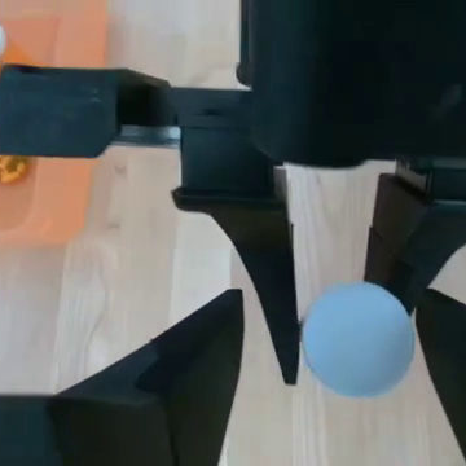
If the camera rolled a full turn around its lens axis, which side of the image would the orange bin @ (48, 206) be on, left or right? Left
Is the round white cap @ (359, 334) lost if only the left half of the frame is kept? Yes
